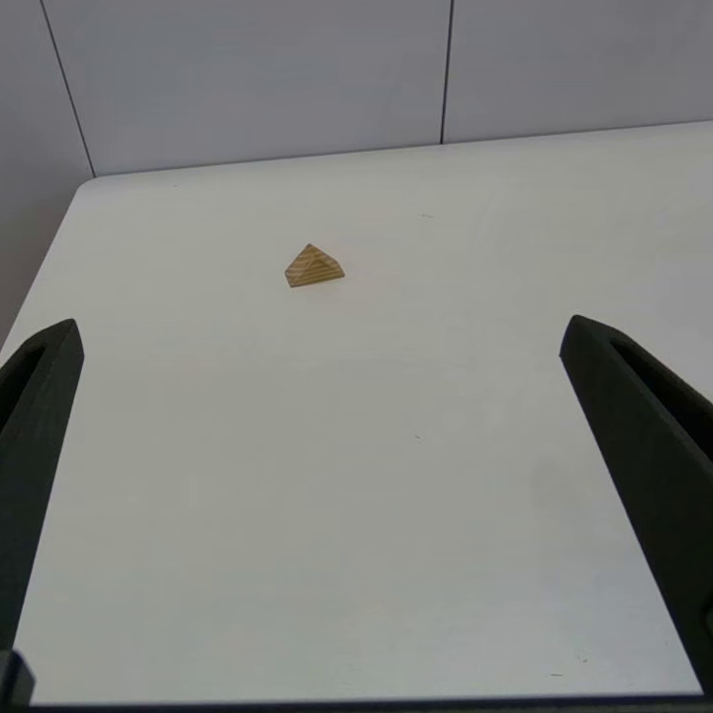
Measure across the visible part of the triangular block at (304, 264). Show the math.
Real span ~ 4.2 cm
Endpoints: (286, 268), (333, 258)
Apparent span = sqrt((333 - 286)**2 + (268 - 258)**2) = 48 px
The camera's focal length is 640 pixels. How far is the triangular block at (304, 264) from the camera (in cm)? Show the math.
Depth = focal length * real span / apparent span = 640 * 4.2 / 48 = 56.0 cm
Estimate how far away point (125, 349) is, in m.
0.49
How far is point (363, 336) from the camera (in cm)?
48.6
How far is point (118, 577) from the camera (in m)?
0.35
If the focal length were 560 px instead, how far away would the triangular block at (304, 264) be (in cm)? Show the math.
Depth = focal length * real span / apparent span = 560 * 4.2 / 48 = 49.0 cm
